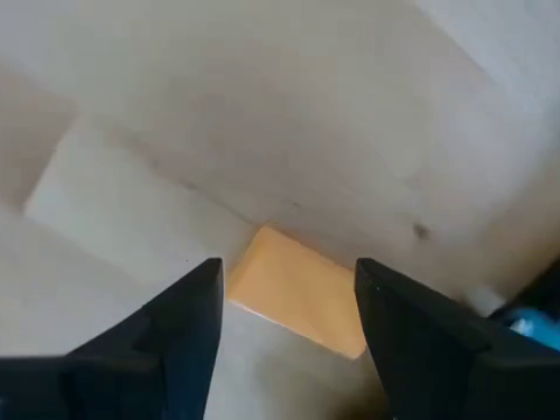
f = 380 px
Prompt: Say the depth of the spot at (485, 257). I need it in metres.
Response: 0.160 m

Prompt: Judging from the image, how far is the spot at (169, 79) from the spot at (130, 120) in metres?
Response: 0.020 m

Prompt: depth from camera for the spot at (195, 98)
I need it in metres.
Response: 0.131 m

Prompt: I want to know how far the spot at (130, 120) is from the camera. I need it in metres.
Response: 0.131 m

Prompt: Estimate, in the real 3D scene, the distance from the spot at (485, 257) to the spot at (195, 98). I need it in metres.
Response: 0.132 m

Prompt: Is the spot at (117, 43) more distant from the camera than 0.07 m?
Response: Yes

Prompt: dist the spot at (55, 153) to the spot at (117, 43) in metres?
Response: 0.045 m

